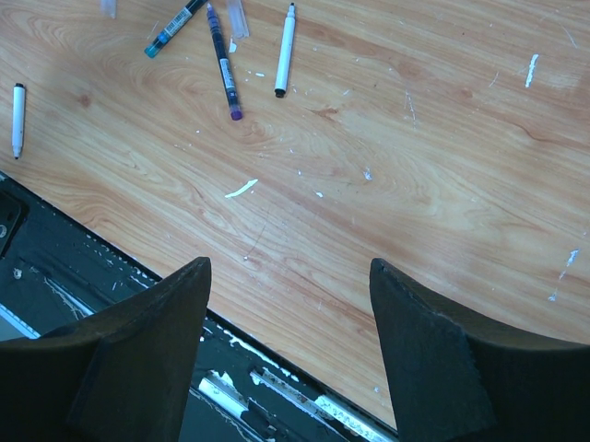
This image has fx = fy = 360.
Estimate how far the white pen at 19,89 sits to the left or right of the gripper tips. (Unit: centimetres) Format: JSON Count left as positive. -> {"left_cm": 29.8}
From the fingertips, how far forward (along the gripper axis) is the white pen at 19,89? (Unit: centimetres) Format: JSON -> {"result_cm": 28.4}
